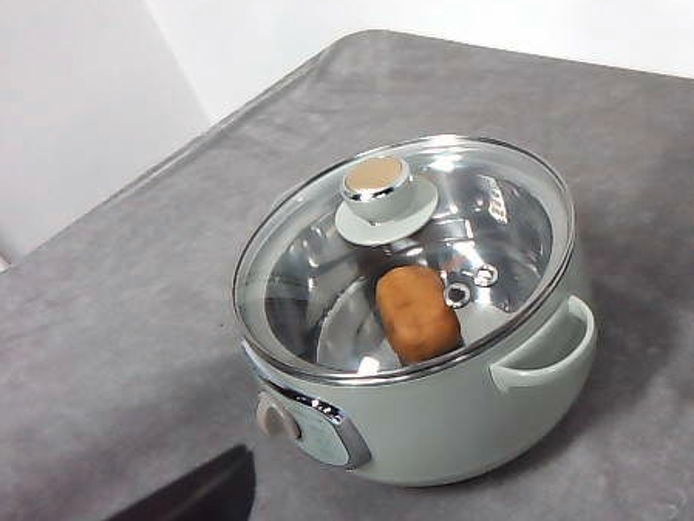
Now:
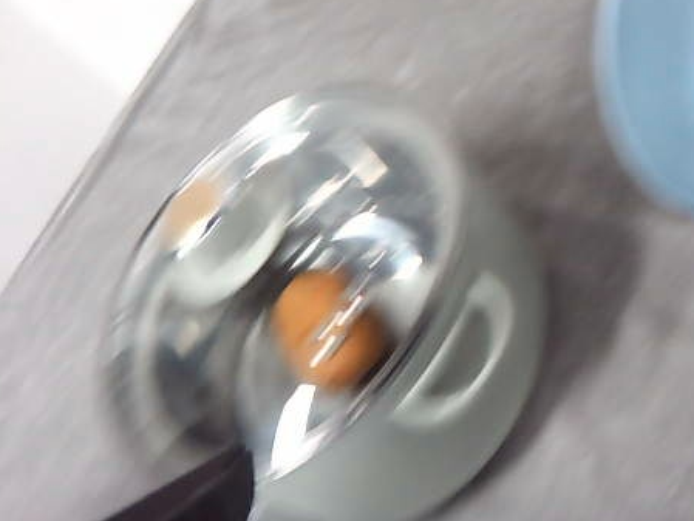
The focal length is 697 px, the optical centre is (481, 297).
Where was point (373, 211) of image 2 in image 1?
[476, 243]
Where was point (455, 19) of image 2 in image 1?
[554, 130]
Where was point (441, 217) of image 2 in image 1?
[558, 242]
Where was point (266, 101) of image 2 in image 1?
[372, 143]
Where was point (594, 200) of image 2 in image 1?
[645, 289]
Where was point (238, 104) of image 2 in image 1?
[346, 138]
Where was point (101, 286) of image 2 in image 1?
[175, 243]
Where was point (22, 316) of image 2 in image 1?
[87, 247]
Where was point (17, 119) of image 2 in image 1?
[100, 95]
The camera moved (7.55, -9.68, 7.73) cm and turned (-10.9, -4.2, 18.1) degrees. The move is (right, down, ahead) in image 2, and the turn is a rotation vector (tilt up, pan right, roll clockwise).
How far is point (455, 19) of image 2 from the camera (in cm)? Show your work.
Match in image 1: (554, 130)
Lens distortion: small
Without the rotation = (554, 130) rotated by (10.9, 4.2, -18.1) degrees = (530, -43)
Shift in x = 530 - 455 = 75 px
Pixels from centre = 530 - 481 = 49 px
Depth = (focal length · move right - pixels from centre · move ahead) / shift = (697 · 7.55 - 49 · 7.73) / 75 = (5262.35 - 378.77) / 75 = 4883.58 / 75 = 65.1 cm
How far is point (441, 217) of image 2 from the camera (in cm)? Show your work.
Match in image 1: (558, 242)
Lens distortion: small
Without the rotation = (558, 242) rotated by (10.9, 4.2, -18.1) degrees = (570, 75)
Shift in y = 75 - 217 = -142 px
Pixels from centre = 75 - 297 = -222 px
Depth = (focal length · move down - pixels from centre · move ahead) / shift = (697 · (-9.68) - (-222) · 7.73) / (-142) = (-6746.96 - (-1716.06)) / (-142) = -5030.9 / (-142) = 35.4 cm
